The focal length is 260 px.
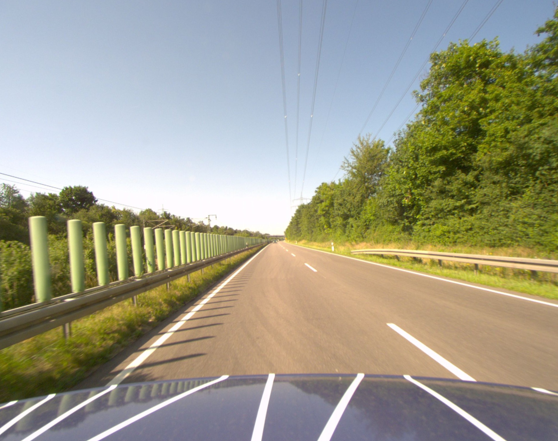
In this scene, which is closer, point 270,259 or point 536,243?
point 536,243

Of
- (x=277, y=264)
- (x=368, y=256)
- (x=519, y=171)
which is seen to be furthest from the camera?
(x=368, y=256)

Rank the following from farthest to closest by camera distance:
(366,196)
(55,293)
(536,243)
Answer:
(366,196), (536,243), (55,293)

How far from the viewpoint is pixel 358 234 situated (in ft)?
101

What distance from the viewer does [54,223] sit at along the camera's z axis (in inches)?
1638

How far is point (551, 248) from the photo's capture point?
31.8 ft

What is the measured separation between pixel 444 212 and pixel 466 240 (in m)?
2.69

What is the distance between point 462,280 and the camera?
29.7ft

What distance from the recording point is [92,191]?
61963 millimetres

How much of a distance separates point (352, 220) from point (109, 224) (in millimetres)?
49860

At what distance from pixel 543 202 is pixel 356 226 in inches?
850

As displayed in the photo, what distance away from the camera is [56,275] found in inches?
273

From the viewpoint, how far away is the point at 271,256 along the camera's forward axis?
25.4m

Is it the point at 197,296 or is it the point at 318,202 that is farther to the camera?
the point at 318,202

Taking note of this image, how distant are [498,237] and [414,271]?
4029mm

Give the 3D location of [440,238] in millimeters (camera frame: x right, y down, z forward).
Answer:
(9625, 1149, 15910)

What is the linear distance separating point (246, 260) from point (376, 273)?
11863mm

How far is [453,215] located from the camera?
15.6 metres

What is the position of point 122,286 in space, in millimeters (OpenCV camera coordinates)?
(-3340, 1405, 5430)

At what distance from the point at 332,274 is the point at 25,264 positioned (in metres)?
10.4

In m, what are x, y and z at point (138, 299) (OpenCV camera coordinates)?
(-3.03, 1.71, 5.48)

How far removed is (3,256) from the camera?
19.4 ft

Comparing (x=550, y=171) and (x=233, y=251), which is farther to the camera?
(x=233, y=251)
